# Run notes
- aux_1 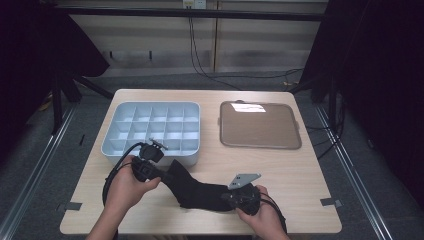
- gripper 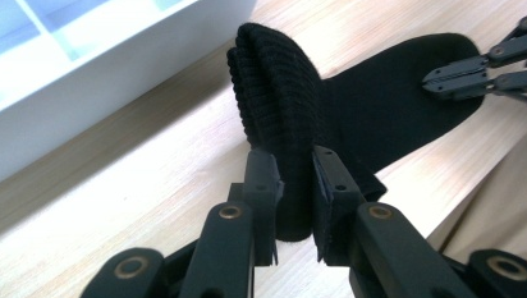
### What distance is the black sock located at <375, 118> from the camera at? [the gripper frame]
I'd estimate 21.5 centimetres.

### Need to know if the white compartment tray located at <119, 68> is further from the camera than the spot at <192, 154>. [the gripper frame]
No

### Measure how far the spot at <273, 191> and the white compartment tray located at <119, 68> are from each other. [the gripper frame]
9.3 centimetres

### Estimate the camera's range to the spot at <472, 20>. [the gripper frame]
I'd estimate 26.4 centimetres.

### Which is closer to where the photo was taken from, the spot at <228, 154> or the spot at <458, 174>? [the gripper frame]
The nearer one is the spot at <228, 154>.

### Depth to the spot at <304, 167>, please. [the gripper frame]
I'd estimate 10.0 centimetres.

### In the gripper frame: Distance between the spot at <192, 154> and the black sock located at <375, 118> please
14.0 centimetres or so.

